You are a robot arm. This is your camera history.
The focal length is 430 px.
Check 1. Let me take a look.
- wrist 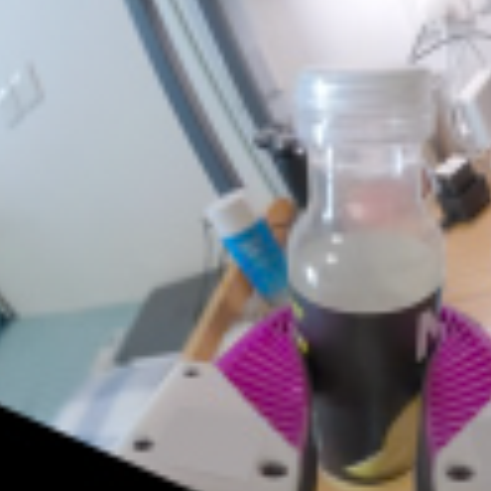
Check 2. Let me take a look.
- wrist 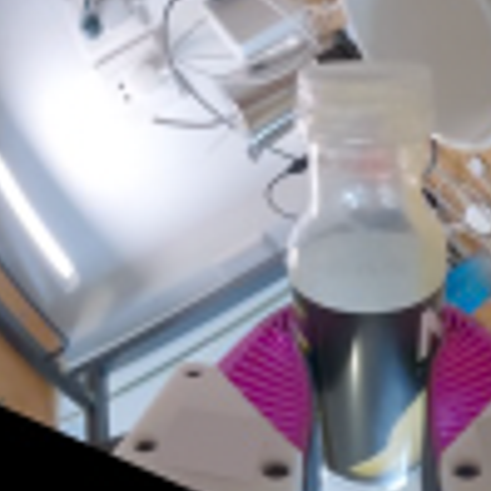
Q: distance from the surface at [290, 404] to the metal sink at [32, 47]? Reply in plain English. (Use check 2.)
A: Roughly 19.3 inches in a straight line.
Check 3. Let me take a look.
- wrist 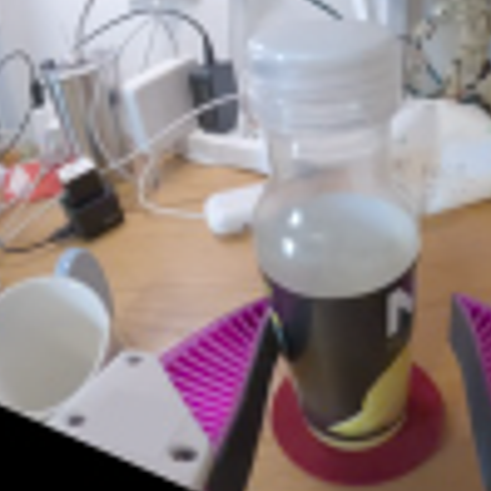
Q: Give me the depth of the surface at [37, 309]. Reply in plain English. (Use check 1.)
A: Somewhere near 52.2 inches.
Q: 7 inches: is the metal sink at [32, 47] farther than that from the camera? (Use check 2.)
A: Yes
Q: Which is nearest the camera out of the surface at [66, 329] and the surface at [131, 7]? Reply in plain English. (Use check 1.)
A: The surface at [131, 7], I think.
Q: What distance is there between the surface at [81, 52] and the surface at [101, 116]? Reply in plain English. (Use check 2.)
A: Roughly 3.1 inches.
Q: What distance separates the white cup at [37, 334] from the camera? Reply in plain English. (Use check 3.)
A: Around 8.3 inches.
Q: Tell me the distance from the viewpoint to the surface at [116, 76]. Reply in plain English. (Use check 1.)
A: Somewhere near 28.6 inches.
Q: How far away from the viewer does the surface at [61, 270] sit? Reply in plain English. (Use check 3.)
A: 8.6 inches, roughly.
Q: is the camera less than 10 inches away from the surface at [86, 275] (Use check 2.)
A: No
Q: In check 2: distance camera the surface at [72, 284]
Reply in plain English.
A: The surface at [72, 284] sits about 22.9 inches away.
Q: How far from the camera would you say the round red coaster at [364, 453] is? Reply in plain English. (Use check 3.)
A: About 7.5 inches from the camera.
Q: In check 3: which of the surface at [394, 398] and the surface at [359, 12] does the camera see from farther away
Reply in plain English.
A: The surface at [359, 12] is the farther one.
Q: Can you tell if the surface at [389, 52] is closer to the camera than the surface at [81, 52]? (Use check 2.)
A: Yes
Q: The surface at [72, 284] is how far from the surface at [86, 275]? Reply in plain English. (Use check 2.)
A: They're about 1.2 inches apart.
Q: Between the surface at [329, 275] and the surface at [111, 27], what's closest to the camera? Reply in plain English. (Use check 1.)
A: The surface at [329, 275] is closer to the camera.
